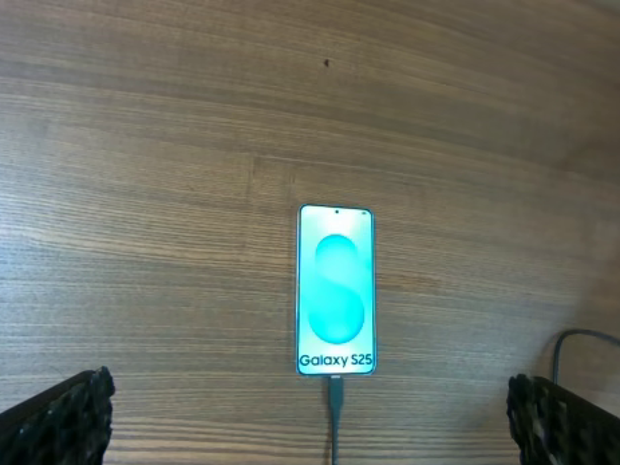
Give me the longest visible dimension of the phone. -> approximately 0.145m
I'm curious how wide the phone is. -> approximately 0.070m
